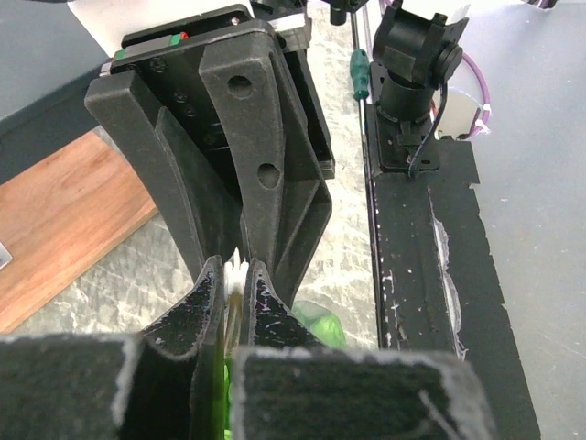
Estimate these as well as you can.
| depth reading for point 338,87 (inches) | 22.5 |
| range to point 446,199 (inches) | 18.3 |
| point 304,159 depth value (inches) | 6.3 |
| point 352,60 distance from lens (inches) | 22.7 |
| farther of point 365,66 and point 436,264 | point 365,66 |
